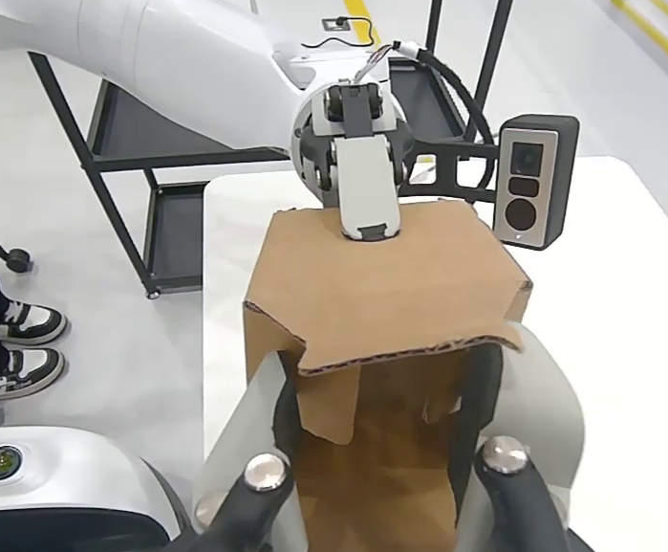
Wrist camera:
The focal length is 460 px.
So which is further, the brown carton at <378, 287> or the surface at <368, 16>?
surface at <368, 16>
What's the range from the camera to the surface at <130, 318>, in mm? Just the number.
1120
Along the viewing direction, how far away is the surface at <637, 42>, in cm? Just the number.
219
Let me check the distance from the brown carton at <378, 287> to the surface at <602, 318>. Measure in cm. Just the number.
44
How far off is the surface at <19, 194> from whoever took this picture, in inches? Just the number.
55
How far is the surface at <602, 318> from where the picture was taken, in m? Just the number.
0.47
